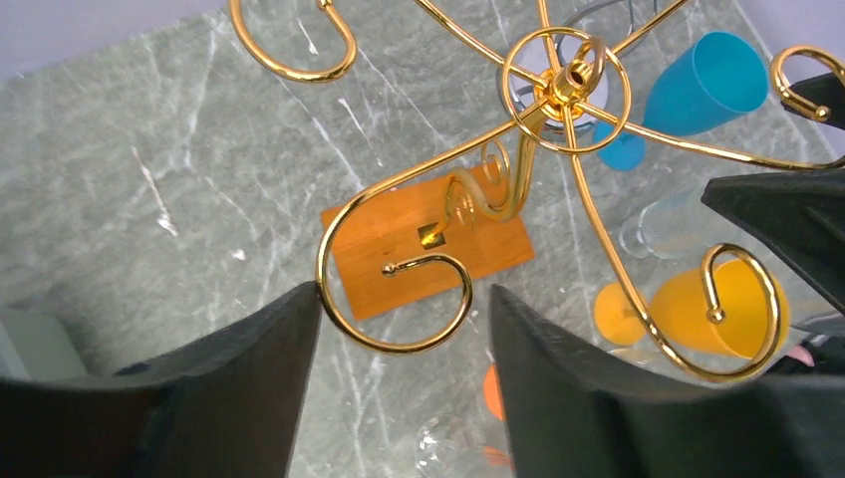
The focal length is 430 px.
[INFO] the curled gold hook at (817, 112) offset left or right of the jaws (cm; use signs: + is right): 19
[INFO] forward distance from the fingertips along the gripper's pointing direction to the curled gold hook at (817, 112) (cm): 9
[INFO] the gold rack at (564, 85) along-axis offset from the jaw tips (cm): 8
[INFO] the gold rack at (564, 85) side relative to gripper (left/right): right
